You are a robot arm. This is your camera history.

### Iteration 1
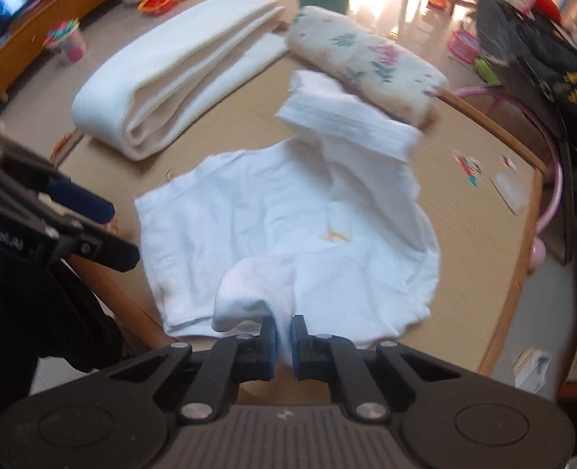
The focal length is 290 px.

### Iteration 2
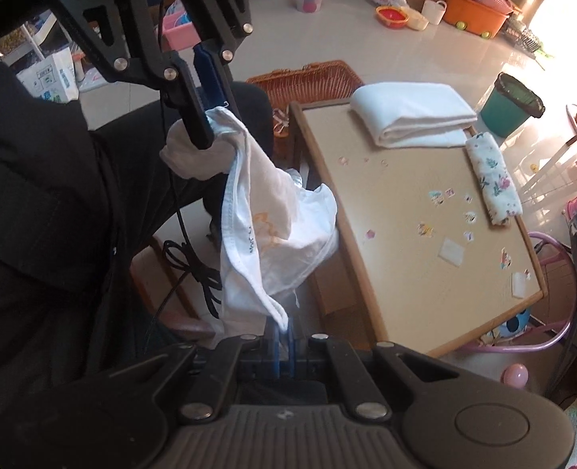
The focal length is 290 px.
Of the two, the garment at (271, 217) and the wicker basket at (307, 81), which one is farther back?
the wicker basket
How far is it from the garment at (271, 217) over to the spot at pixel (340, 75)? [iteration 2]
approximately 1048 millimeters
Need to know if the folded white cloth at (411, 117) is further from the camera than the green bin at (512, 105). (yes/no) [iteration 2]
no
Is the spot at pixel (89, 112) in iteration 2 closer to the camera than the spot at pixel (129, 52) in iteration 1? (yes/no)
no
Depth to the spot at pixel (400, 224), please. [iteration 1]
approximately 206 millimeters
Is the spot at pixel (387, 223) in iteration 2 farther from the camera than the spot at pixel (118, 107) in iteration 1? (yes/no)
yes
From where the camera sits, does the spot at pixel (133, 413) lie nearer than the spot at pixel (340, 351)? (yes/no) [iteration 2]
yes
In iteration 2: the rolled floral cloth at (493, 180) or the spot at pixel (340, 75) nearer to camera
the rolled floral cloth at (493, 180)
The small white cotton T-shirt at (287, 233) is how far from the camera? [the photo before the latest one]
approximately 230 millimeters
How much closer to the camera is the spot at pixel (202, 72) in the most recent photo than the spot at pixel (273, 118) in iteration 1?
110 millimeters
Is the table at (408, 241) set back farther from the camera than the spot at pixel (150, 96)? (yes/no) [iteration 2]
no
